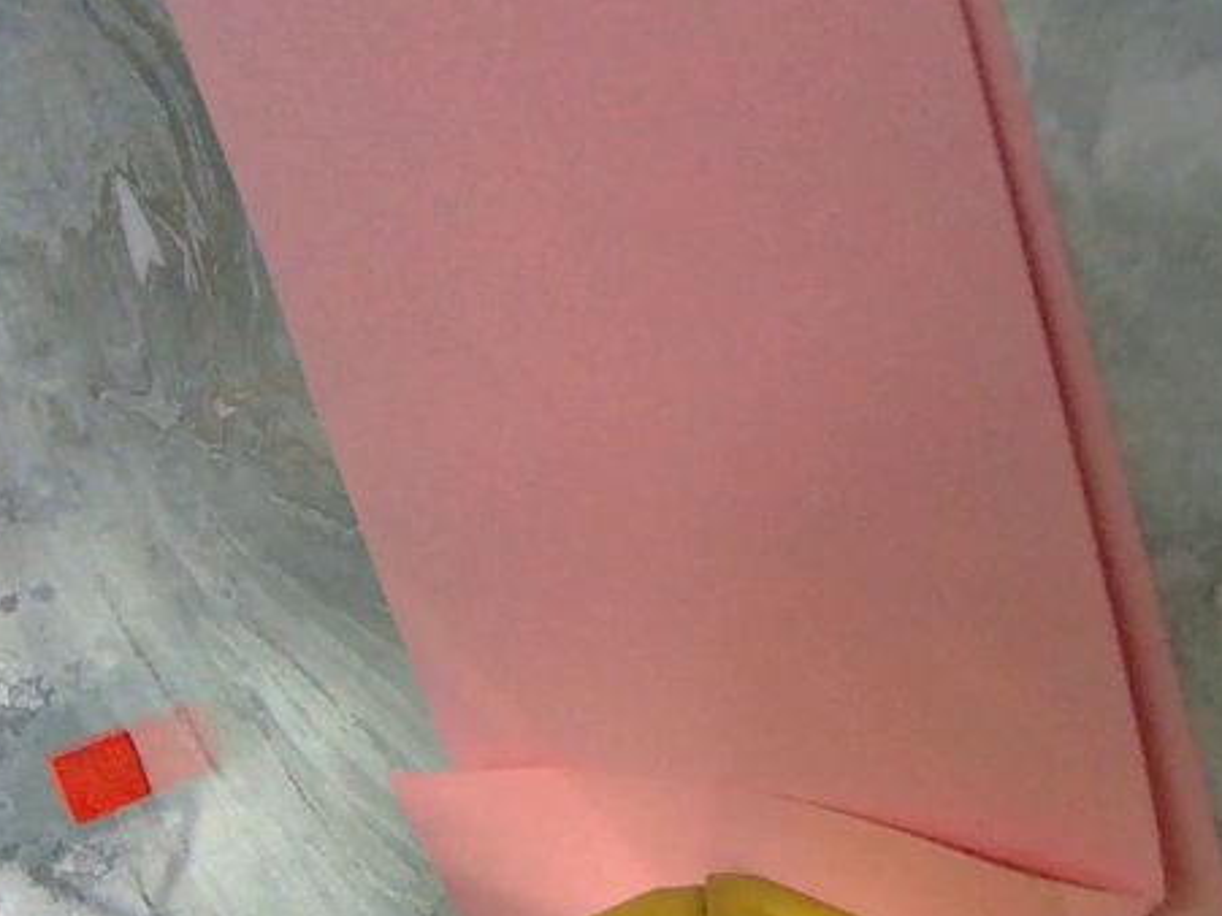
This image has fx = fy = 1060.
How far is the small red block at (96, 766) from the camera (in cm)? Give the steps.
True span ~ 3.0 cm
Endpoints: (87, 743), (115, 811)
Apparent span = sqrt((115 - 87)**2 + (811 - 743)**2) = 74 px
Distance from the camera = focal length * true span / apparent span = 1060 * 3.0 / 74 = 43.0 cm
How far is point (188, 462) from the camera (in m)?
0.205
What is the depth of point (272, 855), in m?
0.272
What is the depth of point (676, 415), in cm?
7.9
